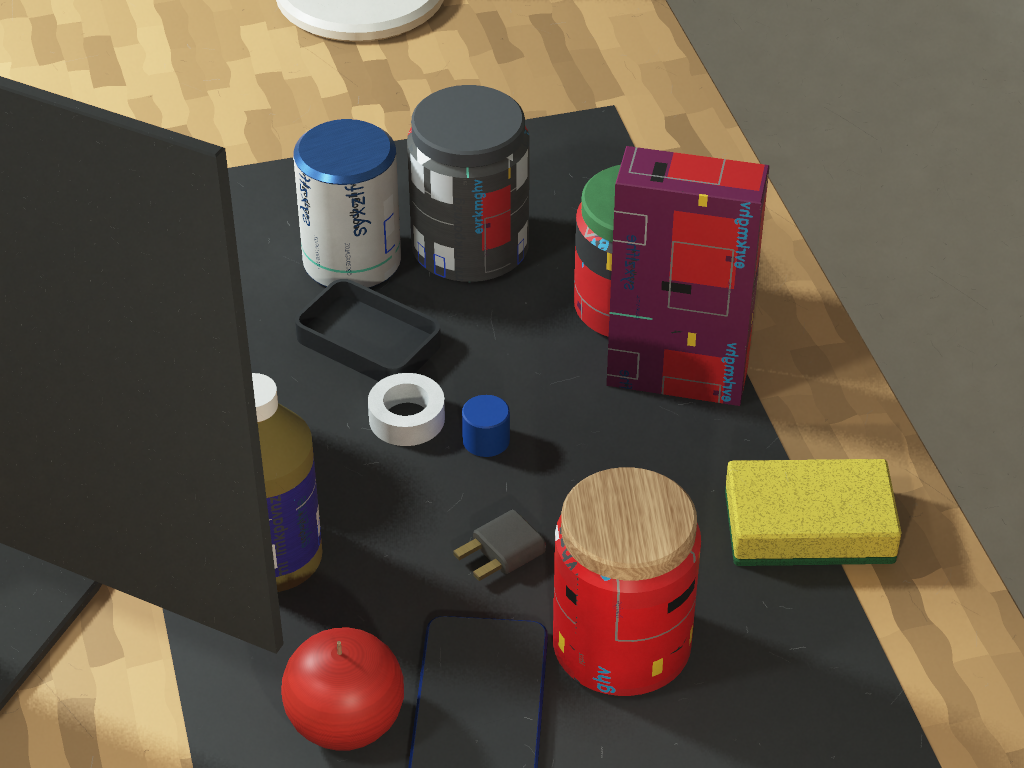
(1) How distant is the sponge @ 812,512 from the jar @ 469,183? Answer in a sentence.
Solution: The real-world distance between the jar @ 469,183 and the sponge @ 812,512 is approximately 35 centimetres.
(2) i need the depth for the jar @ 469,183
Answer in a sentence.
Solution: The jar @ 469,183 is at a depth of 153 centimetres.
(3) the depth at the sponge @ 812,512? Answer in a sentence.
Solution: From where the picture was taken, the sponge @ 812,512 is about 140 centimetres away.
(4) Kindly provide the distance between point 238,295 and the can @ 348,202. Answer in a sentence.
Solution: The straight-line distance between point 238,295 and the can @ 348,202 is 51 centimetres.
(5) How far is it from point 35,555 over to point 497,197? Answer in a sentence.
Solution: From point 35,555 to point 497,197 it is 46 centimetres.
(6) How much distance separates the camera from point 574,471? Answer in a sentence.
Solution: The camera depth at point 574,471 is 147 centimetres.
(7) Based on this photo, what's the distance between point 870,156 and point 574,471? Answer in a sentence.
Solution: The estimated distance from point 574,471 to point 870,156 is 173 centimetres.
